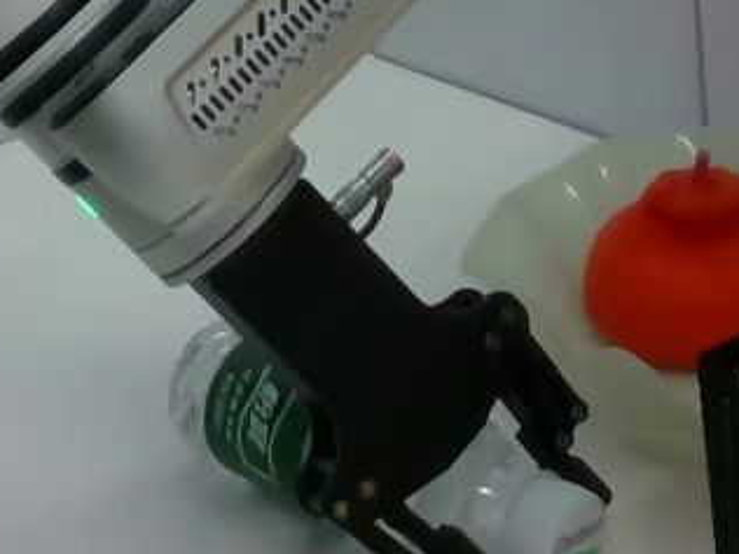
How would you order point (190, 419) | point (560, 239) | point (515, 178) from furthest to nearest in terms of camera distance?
1. point (515, 178)
2. point (560, 239)
3. point (190, 419)

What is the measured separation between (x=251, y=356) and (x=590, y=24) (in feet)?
1.087

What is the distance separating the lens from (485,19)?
840 mm

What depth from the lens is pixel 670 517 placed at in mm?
496

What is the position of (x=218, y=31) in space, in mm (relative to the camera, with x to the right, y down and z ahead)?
(-38, -63, 357)

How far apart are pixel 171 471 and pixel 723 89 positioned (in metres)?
0.325

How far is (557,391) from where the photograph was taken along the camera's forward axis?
441 mm

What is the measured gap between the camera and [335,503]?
407 millimetres

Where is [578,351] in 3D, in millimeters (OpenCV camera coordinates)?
(84, 30, 576)

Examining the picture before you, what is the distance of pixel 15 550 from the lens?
0.540 meters

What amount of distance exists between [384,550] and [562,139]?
422 mm

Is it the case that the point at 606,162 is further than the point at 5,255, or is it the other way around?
the point at 5,255

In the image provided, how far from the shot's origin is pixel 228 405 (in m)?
0.515

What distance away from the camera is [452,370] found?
1.356ft

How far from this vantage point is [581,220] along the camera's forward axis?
61.8 cm

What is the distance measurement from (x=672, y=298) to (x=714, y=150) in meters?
0.115

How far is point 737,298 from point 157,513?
235 mm

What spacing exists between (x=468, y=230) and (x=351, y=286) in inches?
12.76

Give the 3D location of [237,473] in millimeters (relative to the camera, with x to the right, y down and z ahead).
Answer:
(-49, 72, 526)

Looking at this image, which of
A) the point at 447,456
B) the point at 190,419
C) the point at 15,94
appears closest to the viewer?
the point at 15,94

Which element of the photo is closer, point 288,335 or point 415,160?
point 288,335

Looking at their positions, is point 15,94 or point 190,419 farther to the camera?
point 190,419

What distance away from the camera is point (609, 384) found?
501mm
